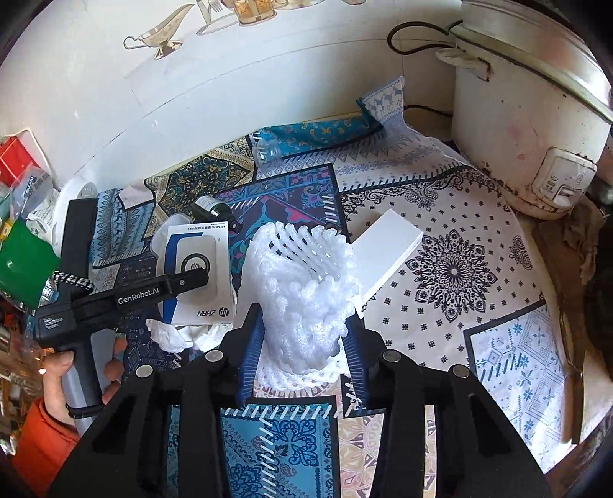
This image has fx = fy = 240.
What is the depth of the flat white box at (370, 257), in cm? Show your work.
True size ≈ 5.2 cm
Edge pixels: (352, 243), (392, 274)
Apparent size = sqrt((392 - 352)^2 + (274 - 243)^2) = 51 px
Depth = focal length * true size / apparent size = 240 * 5.2 / 51 = 24.5 cm
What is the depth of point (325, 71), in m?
0.277
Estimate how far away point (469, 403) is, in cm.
4.6
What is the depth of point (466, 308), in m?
0.189
